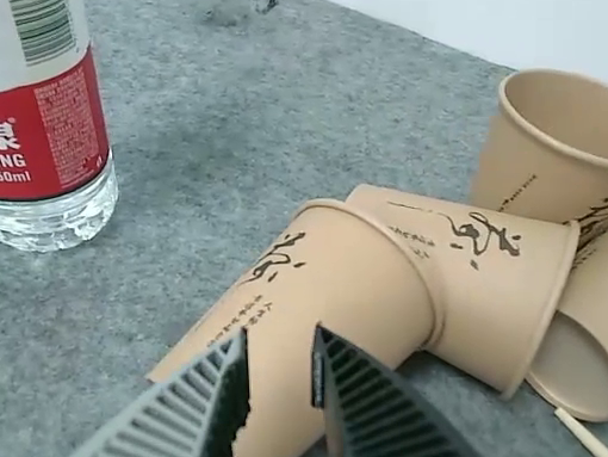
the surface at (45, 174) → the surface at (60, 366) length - 7.1 cm.
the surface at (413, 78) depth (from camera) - 36.1 cm.
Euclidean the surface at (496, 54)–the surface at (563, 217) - 30.5 cm.
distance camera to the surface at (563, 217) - 21.1 cm.
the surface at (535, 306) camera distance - 18.0 cm.
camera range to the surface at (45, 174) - 20.2 cm.
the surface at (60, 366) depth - 19.4 cm.
